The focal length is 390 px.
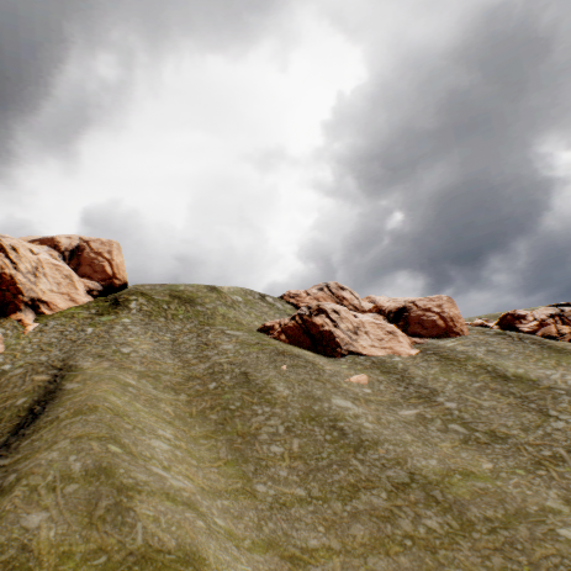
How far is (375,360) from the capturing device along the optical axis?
40.8 meters

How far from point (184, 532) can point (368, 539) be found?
8466 millimetres

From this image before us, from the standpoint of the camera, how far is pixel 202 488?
18.5m

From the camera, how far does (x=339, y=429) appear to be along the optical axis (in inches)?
1013

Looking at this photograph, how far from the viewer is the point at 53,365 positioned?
110 feet

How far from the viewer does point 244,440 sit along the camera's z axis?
2454cm

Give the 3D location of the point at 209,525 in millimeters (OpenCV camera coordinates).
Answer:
(-3102, 9741, 15498)

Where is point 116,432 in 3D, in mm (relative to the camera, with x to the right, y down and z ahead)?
(-8652, 7564, 19685)

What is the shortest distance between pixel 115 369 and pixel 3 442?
11.6m

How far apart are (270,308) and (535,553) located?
50610mm

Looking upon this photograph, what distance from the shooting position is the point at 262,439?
24759 millimetres

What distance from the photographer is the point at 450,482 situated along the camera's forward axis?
2119cm

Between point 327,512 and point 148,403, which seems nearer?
point 327,512

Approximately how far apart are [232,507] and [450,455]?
1388cm

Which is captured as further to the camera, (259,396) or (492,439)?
(259,396)

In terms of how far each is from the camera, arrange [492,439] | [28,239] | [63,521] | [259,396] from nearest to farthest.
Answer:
1. [63,521]
2. [492,439]
3. [259,396]
4. [28,239]

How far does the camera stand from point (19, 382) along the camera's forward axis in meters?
31.2

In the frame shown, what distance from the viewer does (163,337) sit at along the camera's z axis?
44.5m

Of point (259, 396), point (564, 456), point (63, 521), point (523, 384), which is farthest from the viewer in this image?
point (523, 384)

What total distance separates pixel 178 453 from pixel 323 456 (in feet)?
27.7

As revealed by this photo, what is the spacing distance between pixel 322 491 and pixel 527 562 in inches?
360

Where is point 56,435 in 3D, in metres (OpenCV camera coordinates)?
(-11.45, 7.56, 19.13)

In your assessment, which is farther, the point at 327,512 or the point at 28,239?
the point at 28,239
